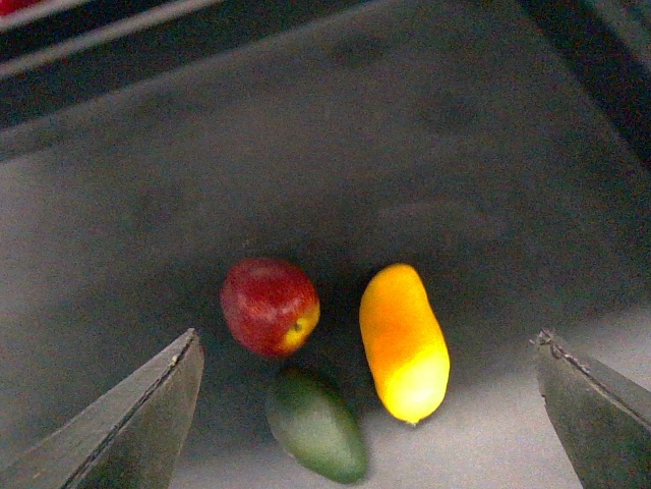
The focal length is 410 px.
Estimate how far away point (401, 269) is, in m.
0.300
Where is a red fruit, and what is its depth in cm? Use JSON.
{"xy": [270, 307], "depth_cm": 27.7}
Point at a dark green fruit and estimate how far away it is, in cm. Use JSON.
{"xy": [316, 424], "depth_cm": 25.7}
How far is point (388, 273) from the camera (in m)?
0.299
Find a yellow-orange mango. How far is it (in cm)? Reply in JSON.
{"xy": [404, 341], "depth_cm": 26.3}
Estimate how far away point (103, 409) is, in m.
0.071
